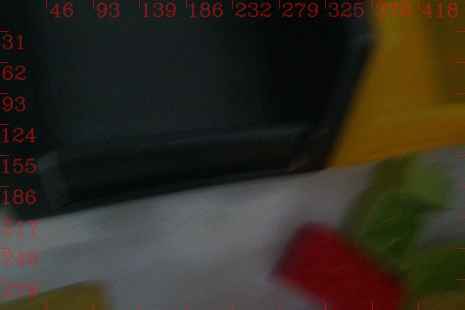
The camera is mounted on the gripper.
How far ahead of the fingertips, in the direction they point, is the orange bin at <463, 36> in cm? approximately 16.3 centimeters
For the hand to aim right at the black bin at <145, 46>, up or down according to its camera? up
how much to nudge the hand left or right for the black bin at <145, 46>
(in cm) left 6.7 centimeters
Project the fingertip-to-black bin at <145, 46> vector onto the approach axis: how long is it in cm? approximately 10.6 centimeters
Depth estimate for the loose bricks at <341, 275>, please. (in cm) approximately 18.1 centimeters
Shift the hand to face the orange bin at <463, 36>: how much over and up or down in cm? right 10.3 centimeters, then up 4.8 centimeters
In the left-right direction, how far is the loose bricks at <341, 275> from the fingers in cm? right 2.5 centimeters
